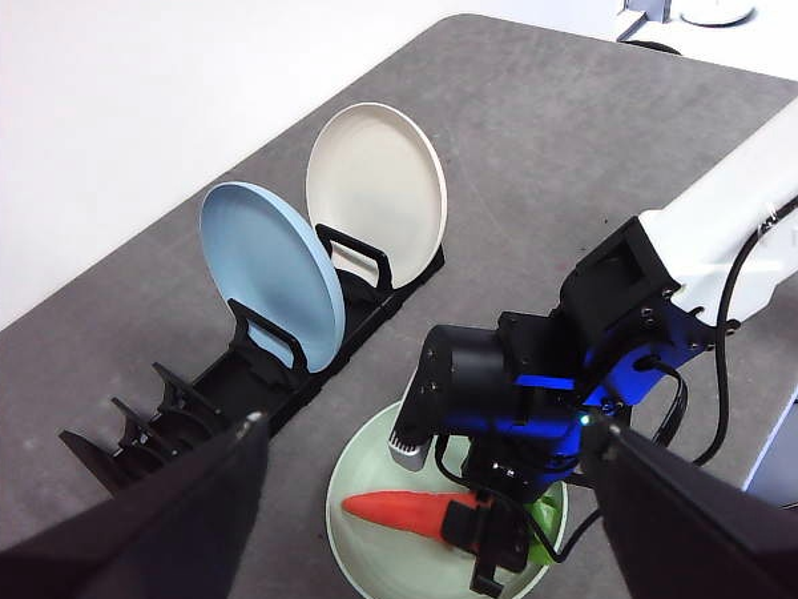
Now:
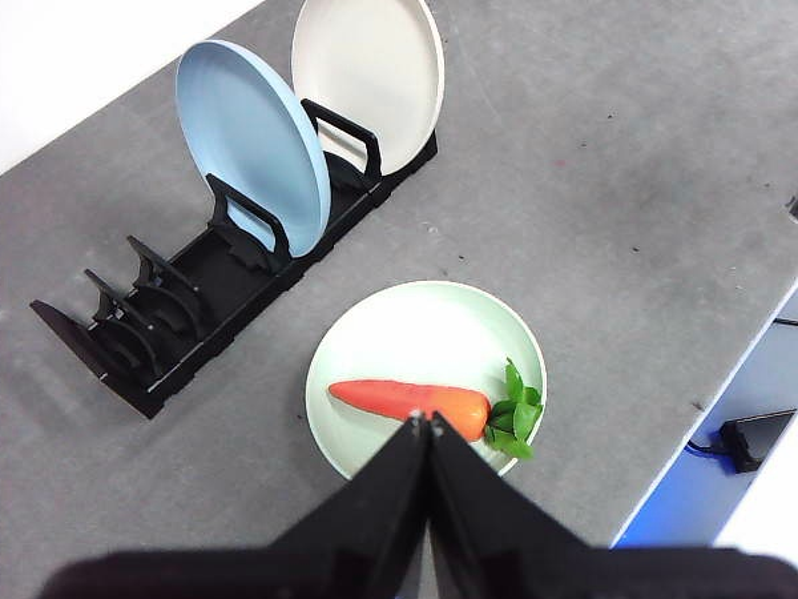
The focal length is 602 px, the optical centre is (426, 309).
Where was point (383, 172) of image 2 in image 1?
[394, 286]
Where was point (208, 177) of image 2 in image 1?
[229, 302]
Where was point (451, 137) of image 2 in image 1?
[457, 248]
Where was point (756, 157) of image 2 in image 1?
hidden
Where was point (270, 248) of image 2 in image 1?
[289, 365]
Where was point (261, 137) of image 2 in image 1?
[278, 263]
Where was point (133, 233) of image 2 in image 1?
[158, 359]
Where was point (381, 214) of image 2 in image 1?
[393, 325]
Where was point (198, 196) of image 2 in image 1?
[220, 318]
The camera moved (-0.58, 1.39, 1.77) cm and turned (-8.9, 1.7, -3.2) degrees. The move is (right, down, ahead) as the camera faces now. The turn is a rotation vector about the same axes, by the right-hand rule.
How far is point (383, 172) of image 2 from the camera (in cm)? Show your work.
In image 1: (394, 286)
Lens distortion: small
With the camera's turn undone = (394, 286) rotated by (8.9, -1.7, 3.2) degrees = (379, 189)
Disparity in y = 189 − 172 = 17 px
Pixels from centre = 189 − 309 = -120 px
Depth = (focal length × move down − pixels from centre × move ahead) ÷ disparity = (602 × 1.39 − (-120) × 1.77) ÷ 17 = (836.78 − (-212.4)) ÷ 17 = 1049.18 ÷ 17 = 61.7 cm
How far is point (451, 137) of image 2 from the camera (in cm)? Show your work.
In image 1: (457, 248)
Lens distortion: small
With the camera's turn undone = (457, 248) rotated by (8.9, -1.7, 3.2) degrees = (446, 153)
Disparity in y = 153 − 137 = 16 px
Pixels from centre = 153 − 309 = -156 px
Depth = (focal length × move down − pixels from centre × move ahead) ÷ disparity = (602 × 1.39 − (-156) × 1.77) ÷ 16 = (836.78 − (-276.12)) ÷ 16 = 1112.9 ÷ 16 = 69.6 cm
